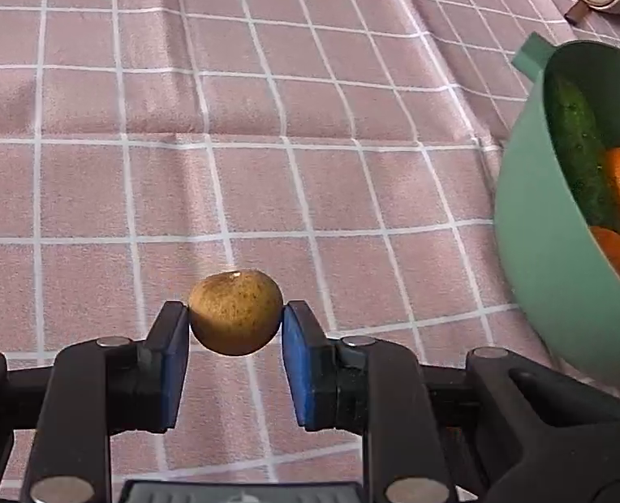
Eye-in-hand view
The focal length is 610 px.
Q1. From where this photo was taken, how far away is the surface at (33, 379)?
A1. It's about 9.2 centimetres away.

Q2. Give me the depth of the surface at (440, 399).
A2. Around 9.9 centimetres.

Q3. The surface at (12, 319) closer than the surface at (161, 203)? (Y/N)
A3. Y

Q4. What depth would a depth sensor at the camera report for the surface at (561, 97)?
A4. It's about 27.3 centimetres away.

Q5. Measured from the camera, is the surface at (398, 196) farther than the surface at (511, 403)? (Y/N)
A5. Y

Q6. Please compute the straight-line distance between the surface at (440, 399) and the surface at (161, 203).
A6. Around 17.2 centimetres.

